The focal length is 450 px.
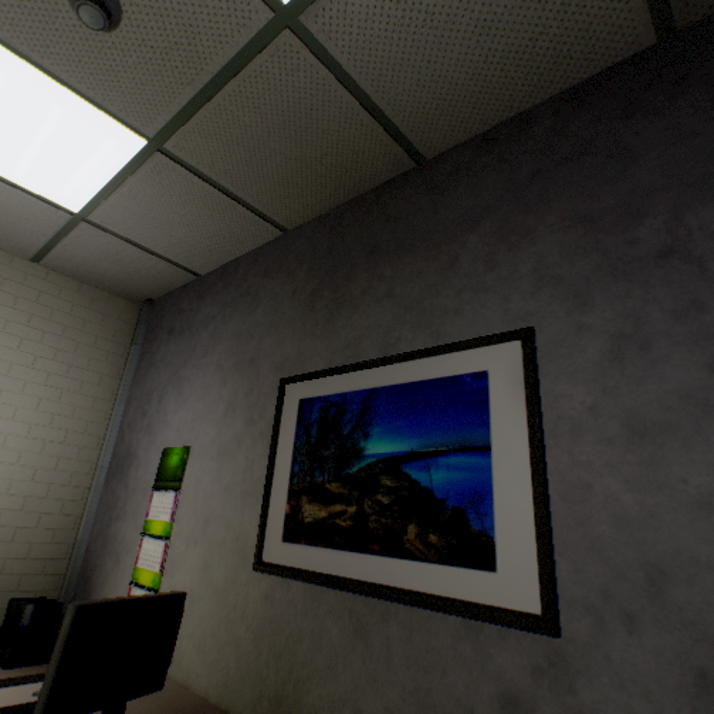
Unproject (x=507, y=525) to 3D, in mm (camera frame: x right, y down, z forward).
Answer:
(454, 510, 1436)

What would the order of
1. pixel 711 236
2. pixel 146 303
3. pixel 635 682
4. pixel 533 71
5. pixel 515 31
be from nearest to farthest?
1. pixel 635 682
2. pixel 711 236
3. pixel 515 31
4. pixel 533 71
5. pixel 146 303

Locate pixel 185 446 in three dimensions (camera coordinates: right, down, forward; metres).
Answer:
(-1.07, 0.55, 2.80)

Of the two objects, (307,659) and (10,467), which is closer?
(307,659)

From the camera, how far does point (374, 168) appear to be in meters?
2.26

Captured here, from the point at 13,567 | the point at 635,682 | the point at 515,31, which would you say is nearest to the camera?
the point at 635,682

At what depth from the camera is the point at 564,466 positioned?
4.57 feet

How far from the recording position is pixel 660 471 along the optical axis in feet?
4.07

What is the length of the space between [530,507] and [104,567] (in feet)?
9.33

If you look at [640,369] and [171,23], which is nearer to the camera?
[640,369]

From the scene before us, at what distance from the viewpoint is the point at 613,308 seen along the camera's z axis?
143 cm

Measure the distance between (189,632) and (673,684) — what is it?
200cm

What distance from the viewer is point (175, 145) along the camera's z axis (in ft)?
7.17

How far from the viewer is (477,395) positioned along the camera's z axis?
5.35 ft

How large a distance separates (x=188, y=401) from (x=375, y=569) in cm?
181

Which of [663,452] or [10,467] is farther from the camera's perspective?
[10,467]

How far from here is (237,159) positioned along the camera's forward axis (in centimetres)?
225

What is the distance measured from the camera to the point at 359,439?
1914 millimetres

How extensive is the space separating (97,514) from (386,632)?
104 inches

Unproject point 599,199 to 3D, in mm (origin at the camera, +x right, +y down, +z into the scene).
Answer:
(828, -545, 1565)

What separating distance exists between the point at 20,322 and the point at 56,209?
1.09m

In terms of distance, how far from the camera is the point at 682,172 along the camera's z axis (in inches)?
55.9

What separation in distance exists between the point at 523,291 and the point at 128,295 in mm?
3434
